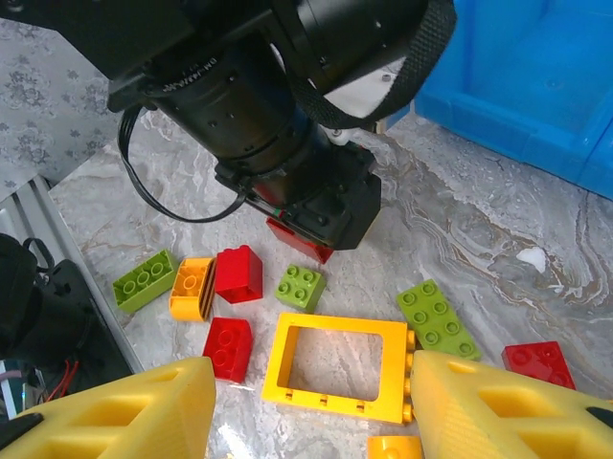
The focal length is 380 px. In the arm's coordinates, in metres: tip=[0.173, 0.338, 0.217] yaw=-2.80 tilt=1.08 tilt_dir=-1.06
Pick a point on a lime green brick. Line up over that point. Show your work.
Lime green brick: pixel (428, 313)
Where the gripper would land: (394, 439)
Error right in the image ≈ 0.035 m
Error up in the image ≈ 0.080 m
Image right, in the arm's axes = (cos(yaw), sin(yaw)) = (cos(-2.80), sin(-2.80)) = (-0.942, -0.335)
Image up, in the arm's axes = (-sin(yaw), cos(yaw)) = (0.335, -0.942)
Move = error right * image right + error up * image up = 0.035 * (-0.942, -0.335) + 0.080 * (0.335, -0.942) = (-0.006, -0.087) m
Target = tip + move = (0.173, 0.338) + (-0.006, -0.087) = (0.167, 0.251) m
Length of the move = sqrt((-0.006)^2 + (-0.087)^2) = 0.087 m
Lined up already (within 0.02 m)? 0.087 >= 0.02, so no
